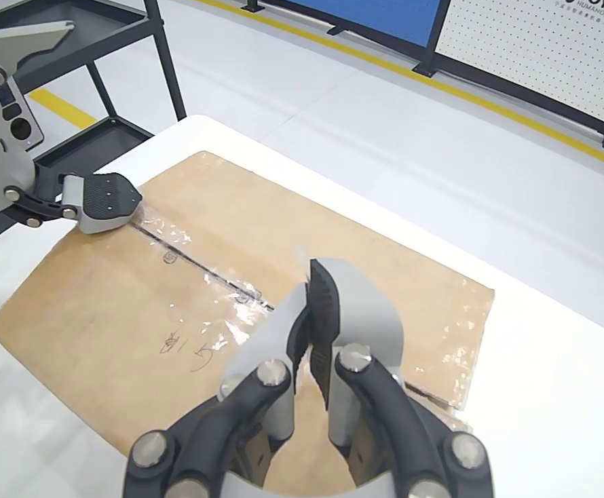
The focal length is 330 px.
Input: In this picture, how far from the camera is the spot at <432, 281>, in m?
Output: 0.274 meters
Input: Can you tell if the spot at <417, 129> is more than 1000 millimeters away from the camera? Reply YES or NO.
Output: YES
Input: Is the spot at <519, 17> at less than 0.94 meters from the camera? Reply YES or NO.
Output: NO
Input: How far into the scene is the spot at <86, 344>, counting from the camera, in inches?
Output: 9.1 inches
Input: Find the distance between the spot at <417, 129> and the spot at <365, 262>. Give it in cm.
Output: 164.5 centimeters
